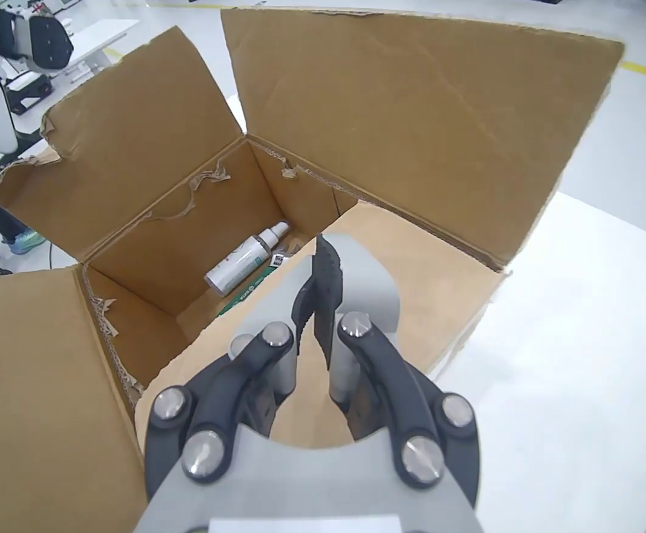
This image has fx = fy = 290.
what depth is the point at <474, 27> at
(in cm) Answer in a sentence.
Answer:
From the lens, the point at <474, 27> is about 12.2 cm away.
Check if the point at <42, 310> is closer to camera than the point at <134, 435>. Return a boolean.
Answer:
False
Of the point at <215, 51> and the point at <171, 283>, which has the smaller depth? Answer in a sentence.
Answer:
The nearer to the camera, of the point at <215, 51> and the point at <171, 283>, is the point at <171, 283>.
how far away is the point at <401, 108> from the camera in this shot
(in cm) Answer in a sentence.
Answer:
From the viewpoint of this photo, the point at <401, 108> is 17.2 cm away.
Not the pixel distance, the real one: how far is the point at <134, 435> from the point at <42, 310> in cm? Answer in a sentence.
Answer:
Going straight from the point at <134, 435> to the point at <42, 310> covers 13.9 cm.
